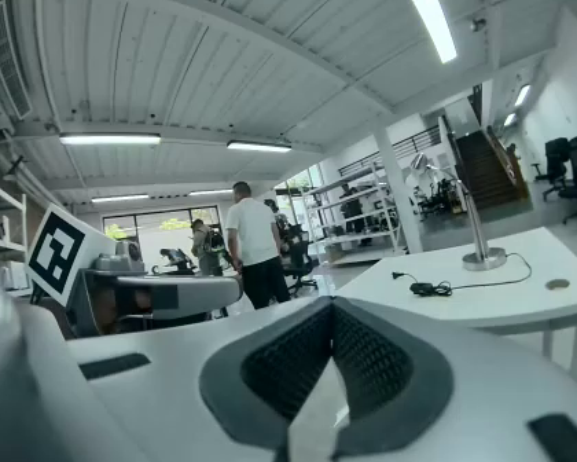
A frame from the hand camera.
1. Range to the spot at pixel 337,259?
438.8 cm.
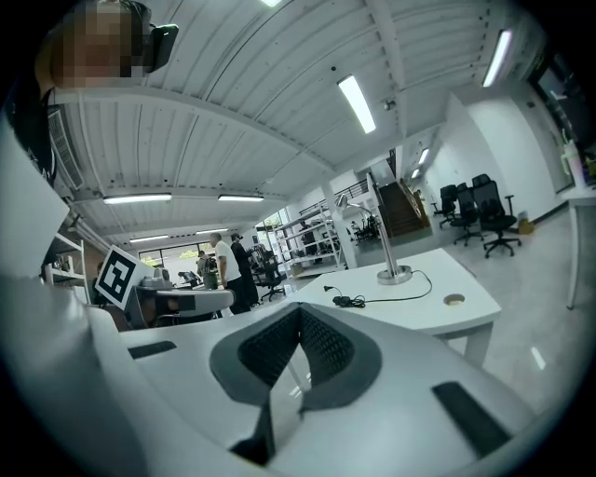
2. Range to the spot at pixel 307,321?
9.2 cm.
